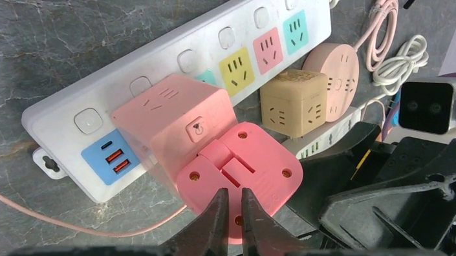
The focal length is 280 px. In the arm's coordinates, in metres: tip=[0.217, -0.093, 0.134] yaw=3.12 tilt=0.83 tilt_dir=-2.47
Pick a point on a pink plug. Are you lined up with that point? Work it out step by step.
Pink plug: pixel (244, 161)
Where the gripper would land if lowered vertically: (214, 179)
Gap right in the picture ≈ 0.017 m
Gap up in the picture ≈ 0.008 m
Picture right, in the arm's axes = (cos(yaw), sin(yaw)) = (cos(3.12), sin(3.12)) = (-1.000, 0.022)
Picture up, in the arm's axes = (-sin(yaw), cos(yaw)) = (-0.022, -1.000)
Move = gap right × picture right + gap up × picture up = 0.017 × (-1.000, 0.022) + 0.008 × (-0.022, -1.000) = (-0.017, -0.008) m
Goal = tip + move = (0.217, -0.093) + (-0.017, -0.008) = (0.200, -0.101) m
Distance to move = √((-0.017)² + (-0.008)²) = 0.019 m
Lined up (within 0.02 m)? 0.019 < 0.02, so yes
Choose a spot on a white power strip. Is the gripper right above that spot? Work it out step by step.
White power strip: pixel (230, 48)
Where the gripper would land if lowered vertically: (214, 179)
Gap right in the picture ≈ 0.076 m
Gap up in the picture ≈ 0.068 m
Picture right, in the arm's axes = (cos(yaw), sin(yaw)) = (cos(3.12), sin(3.12)) = (-1.000, 0.022)
Picture up, in the arm's axes = (-sin(yaw), cos(yaw)) = (-0.022, -1.000)
Move = gap right × picture right + gap up × picture up = 0.076 × (-1.000, 0.022) + 0.068 × (-0.022, -1.000) = (-0.077, -0.066) m
Goal = tip + move = (0.217, -0.093) + (-0.077, -0.066) = (0.140, -0.159) m
Distance to move = √((-0.077)² + (-0.066)²) = 0.101 m
Lined up (within 0.02 m)? 0.101 ≥ 0.02, so no
